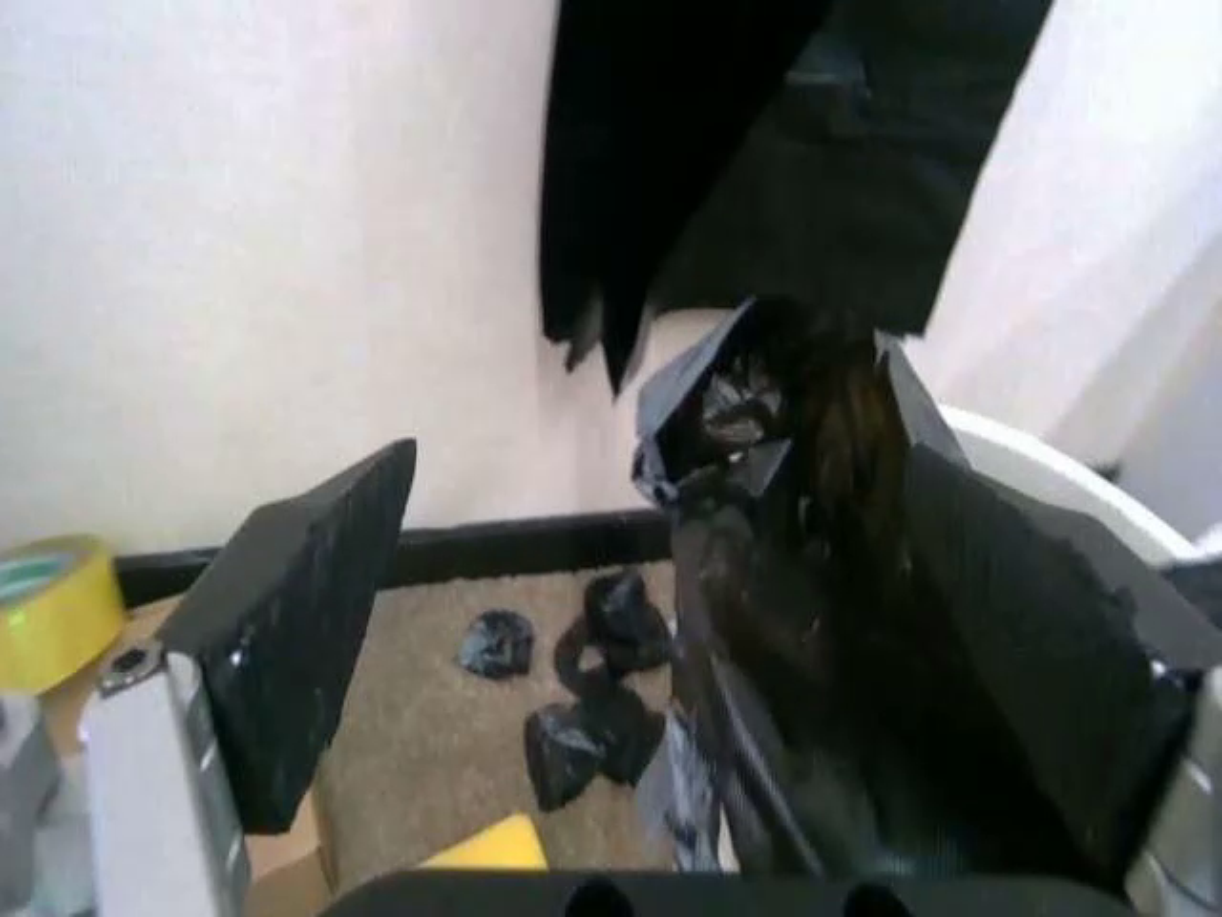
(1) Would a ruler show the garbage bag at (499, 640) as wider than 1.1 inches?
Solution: Yes
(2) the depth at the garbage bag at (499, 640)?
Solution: Approx. 53.6 centimetres
